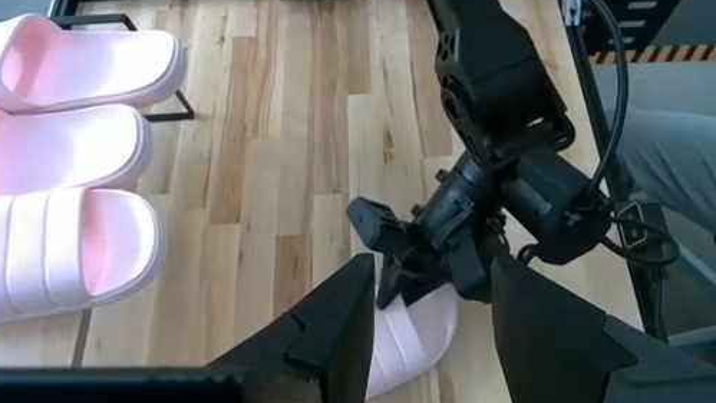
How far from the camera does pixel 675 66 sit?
1679 mm

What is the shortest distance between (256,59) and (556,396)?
26.15 inches

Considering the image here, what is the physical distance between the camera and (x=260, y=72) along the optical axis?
0.658 metres

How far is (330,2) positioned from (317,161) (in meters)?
0.270

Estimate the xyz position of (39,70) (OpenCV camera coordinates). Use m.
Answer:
(-0.294, -0.121, 0.454)

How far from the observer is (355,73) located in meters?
0.644

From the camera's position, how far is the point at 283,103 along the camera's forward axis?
2.080 ft

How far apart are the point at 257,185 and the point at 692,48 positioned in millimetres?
1845

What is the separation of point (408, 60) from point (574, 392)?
0.625 m

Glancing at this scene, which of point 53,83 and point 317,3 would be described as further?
point 317,3

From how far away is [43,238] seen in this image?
0.372 m

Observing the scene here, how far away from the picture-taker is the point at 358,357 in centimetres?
8.1

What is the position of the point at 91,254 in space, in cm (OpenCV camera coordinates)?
(-20.7, 4.1, 37.9)

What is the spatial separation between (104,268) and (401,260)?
0.229 m

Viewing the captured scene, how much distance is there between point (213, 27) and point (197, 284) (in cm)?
38.2

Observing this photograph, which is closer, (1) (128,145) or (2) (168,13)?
(1) (128,145)

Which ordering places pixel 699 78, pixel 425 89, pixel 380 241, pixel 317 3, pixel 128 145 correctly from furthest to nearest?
1. pixel 699 78
2. pixel 317 3
3. pixel 425 89
4. pixel 128 145
5. pixel 380 241

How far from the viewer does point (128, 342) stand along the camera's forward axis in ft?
1.730

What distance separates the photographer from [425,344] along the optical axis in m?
0.442

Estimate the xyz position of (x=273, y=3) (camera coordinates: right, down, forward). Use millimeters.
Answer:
(-126, -298, 708)

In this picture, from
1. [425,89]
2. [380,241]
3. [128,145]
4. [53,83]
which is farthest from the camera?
[425,89]

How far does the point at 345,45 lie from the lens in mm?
665

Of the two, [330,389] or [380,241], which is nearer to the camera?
[330,389]
